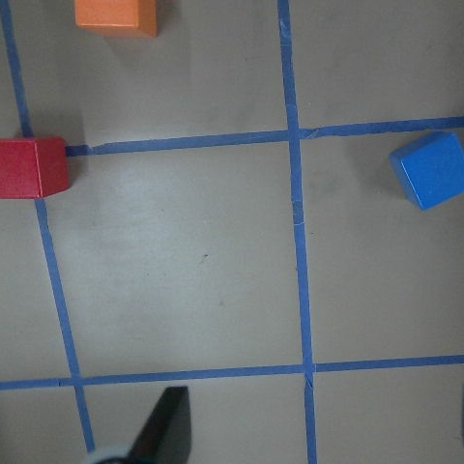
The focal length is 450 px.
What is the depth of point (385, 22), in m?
0.388
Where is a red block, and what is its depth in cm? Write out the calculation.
Position in the image: (22, 168)
Edge pixels: (22, 138), (25, 197)
Span in the image = √((25 - 22)² + (197 - 138)²) = 59 px
Real span ≈ 4.9 cm
Depth = focal length × real span / span in the image = 450 × 4.9 / 59 = 37.4 cm
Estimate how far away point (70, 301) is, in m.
0.455
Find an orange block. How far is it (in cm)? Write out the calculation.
Position in the image: (112, 18)
Edge pixels: (75, 18), (156, 18)
Span in the image = 156 - 75 = 81 px
Real span ≈ 6.3 cm
Depth = focal length × real span / span in the image = 450 × 6.3 / 81 = 35.0 cm
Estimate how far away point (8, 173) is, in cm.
37.5
